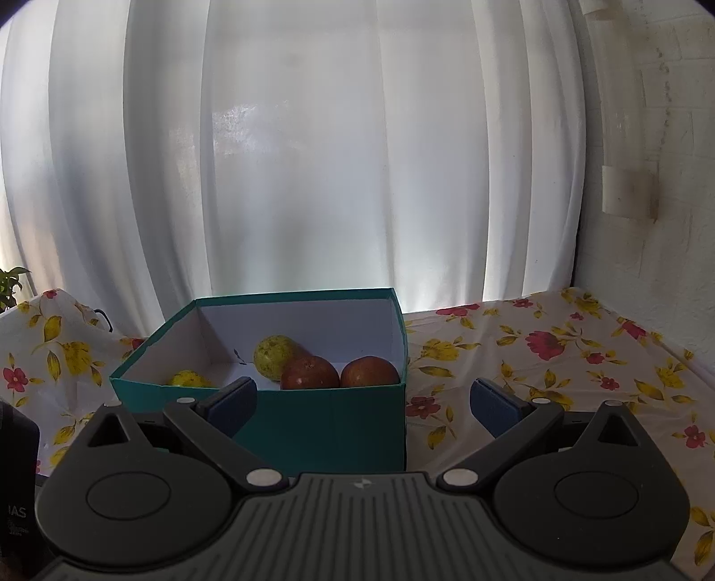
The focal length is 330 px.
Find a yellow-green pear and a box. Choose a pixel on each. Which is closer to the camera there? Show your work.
Yellow-green pear: at (272, 355), depth ≈ 40.3 cm
Box: at (330, 425), depth ≈ 25.2 cm
Compare the depths: 25.2 < 40.3
Closer to the camera: box
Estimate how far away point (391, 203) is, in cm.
53.2
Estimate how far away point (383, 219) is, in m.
0.541
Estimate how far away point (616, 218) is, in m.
0.482
